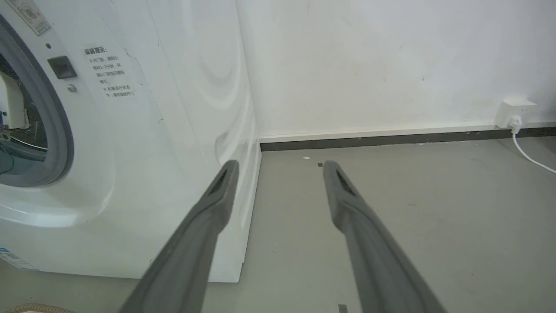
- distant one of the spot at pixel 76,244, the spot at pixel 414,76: The spot at pixel 414,76.
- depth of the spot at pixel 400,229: 54 cm.
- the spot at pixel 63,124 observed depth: 25 cm.
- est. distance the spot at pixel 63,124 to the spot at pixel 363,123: 77 cm.
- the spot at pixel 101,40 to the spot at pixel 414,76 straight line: 78 cm.
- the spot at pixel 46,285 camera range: 51 cm.
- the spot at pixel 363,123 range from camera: 76 cm.
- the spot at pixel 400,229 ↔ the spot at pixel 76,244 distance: 72 cm.
